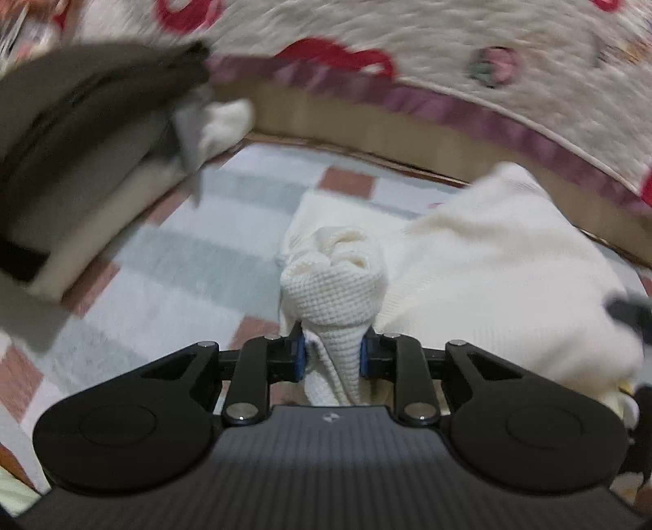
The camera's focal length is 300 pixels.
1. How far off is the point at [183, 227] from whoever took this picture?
That's 290 millimeters.
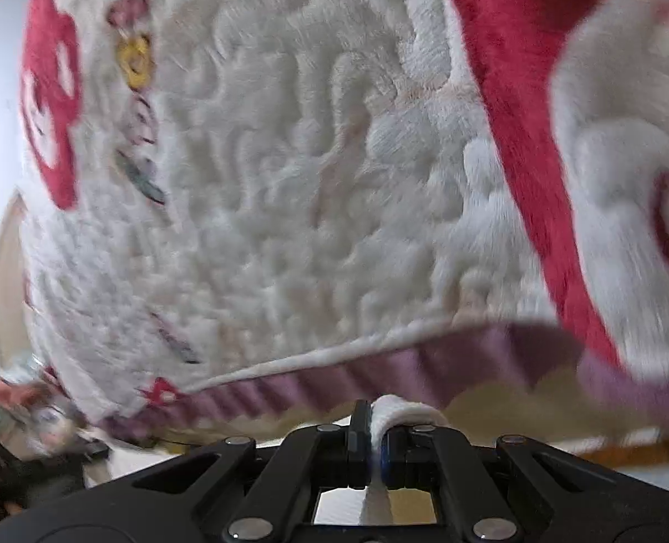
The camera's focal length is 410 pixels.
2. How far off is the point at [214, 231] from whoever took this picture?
That's 239 millimeters.
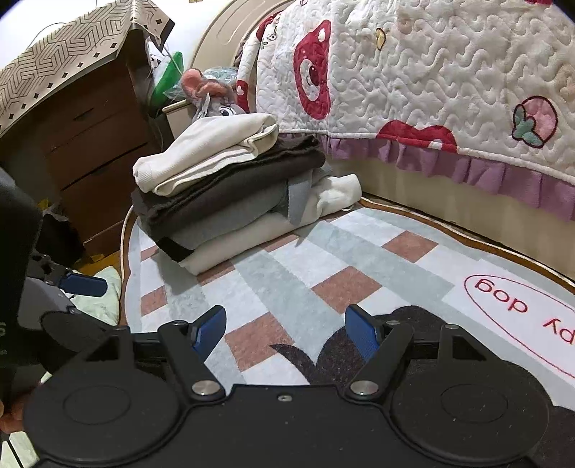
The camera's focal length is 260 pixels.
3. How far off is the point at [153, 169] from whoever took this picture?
That's 388 millimeters.
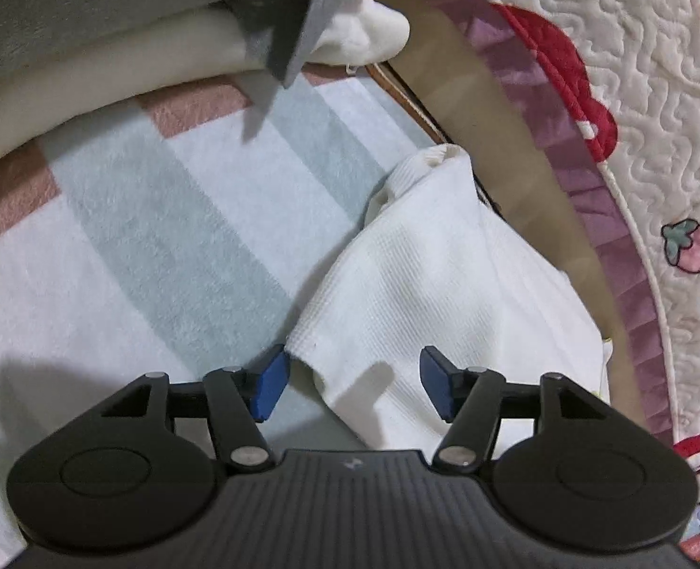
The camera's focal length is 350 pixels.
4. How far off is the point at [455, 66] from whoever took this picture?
That's 293 millimeters.
